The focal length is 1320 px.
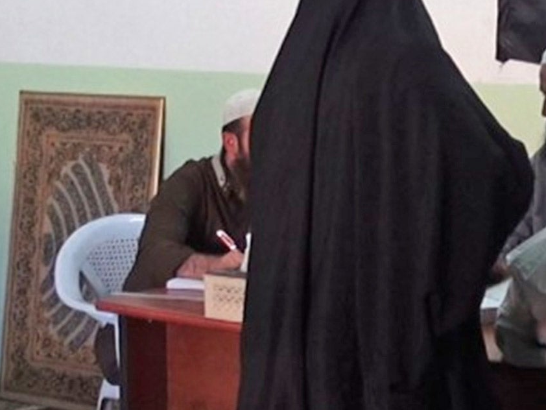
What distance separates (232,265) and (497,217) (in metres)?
1.22

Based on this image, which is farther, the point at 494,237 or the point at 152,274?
the point at 152,274

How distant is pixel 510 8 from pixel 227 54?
3.65ft

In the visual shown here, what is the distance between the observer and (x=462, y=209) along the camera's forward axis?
6.85ft

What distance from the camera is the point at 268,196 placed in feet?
7.33

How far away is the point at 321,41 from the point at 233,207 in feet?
5.40

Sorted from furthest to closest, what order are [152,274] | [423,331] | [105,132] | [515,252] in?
[105,132] > [152,274] > [515,252] > [423,331]

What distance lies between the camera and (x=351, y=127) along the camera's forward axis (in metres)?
2.11

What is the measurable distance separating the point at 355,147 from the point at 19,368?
3.33 m

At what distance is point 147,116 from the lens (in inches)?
190

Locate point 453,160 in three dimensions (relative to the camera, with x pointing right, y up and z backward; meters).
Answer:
(0.29, 0.07, -2.08)

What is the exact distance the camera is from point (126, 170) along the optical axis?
4.87m

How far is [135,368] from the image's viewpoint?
3072 millimetres

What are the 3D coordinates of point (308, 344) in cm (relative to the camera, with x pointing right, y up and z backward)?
(6, -23, -217)

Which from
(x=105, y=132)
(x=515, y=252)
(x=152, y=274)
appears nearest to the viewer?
(x=515, y=252)

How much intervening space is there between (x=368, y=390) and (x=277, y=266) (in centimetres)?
26

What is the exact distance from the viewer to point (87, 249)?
13.3ft

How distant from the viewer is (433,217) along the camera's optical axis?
2.06 m

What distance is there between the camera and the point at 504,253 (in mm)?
3279

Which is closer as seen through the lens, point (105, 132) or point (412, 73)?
point (412, 73)

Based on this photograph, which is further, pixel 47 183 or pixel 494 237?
pixel 47 183

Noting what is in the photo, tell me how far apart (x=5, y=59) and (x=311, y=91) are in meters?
3.25

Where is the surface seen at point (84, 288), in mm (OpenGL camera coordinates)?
(-578, -256, -4177)
